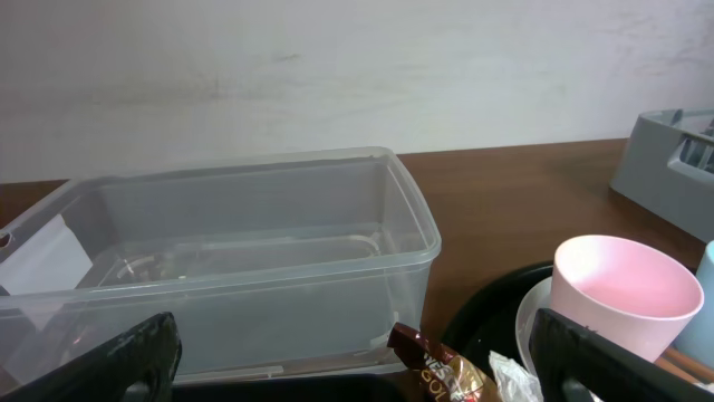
From the camera's view, does the pink cup @ (626, 290) sit left or right of the gripper?
Answer: right
Would you say my fingertips are to the right of the blue cup @ (695, 344)?
Answer: no
Will moving the gripper forward by 7 centimeters overshoot the blue cup @ (695, 344) at the fingertips?
Answer: no
